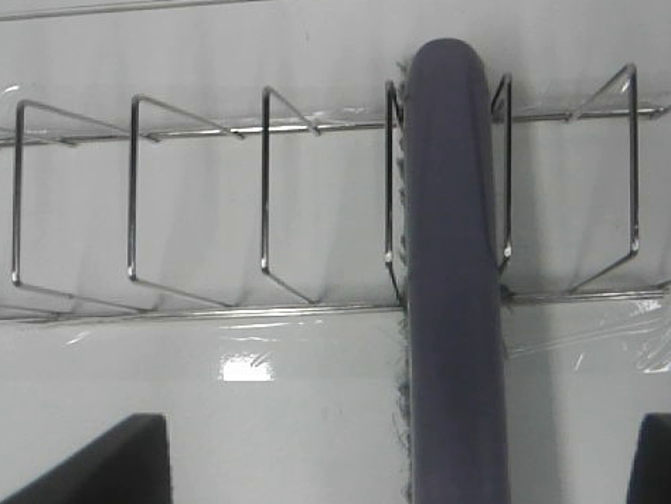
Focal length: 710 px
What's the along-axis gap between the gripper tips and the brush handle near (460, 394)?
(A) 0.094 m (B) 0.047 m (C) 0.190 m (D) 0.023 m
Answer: (A) 0.094 m
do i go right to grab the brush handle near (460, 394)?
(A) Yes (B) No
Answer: (A) Yes
